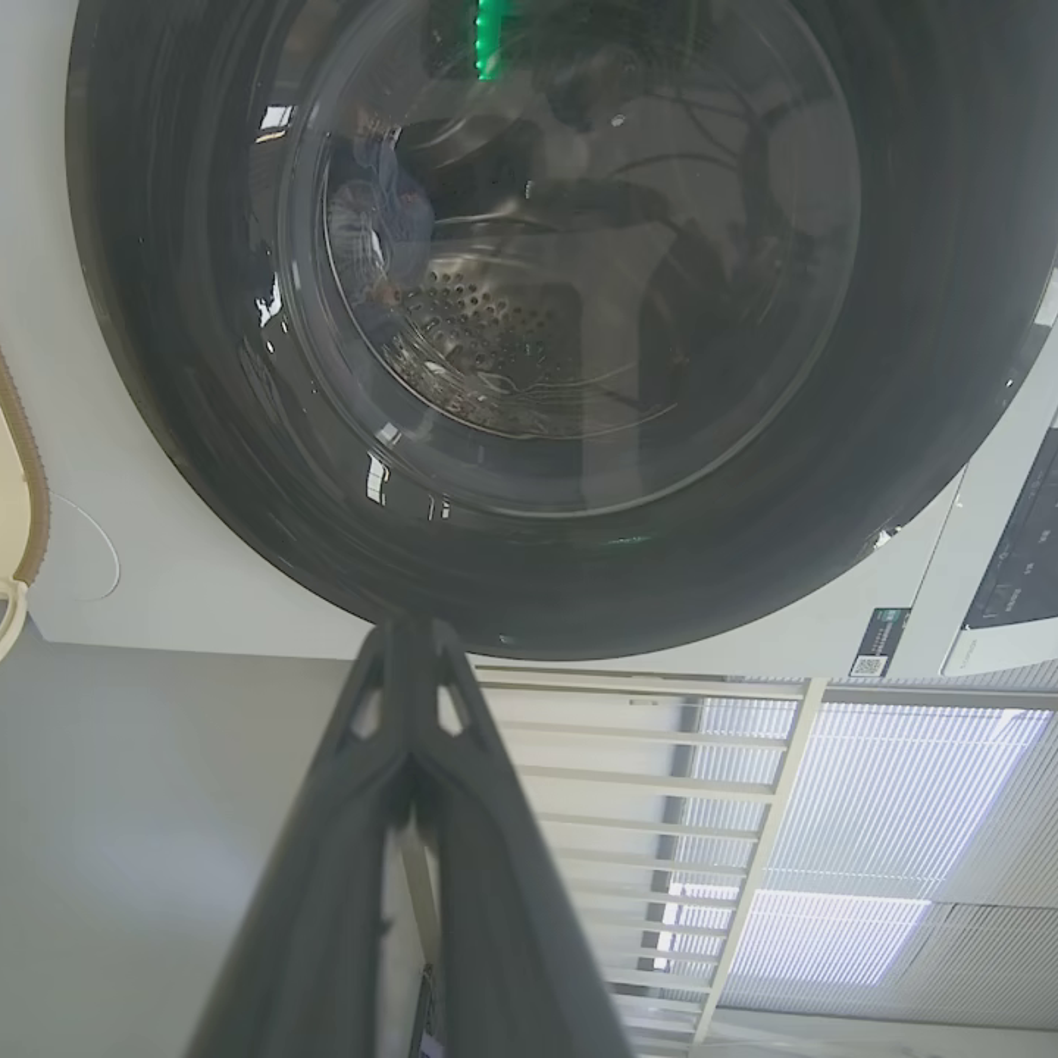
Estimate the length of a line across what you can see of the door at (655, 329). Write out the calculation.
Physical span ~ 44.9 cm
Endpoints: (102, 329), (1029, 329)
Span in the image = 1029 - 102 = 927 px
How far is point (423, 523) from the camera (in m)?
0.440
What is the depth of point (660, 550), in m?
0.421
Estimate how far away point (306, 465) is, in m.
0.418
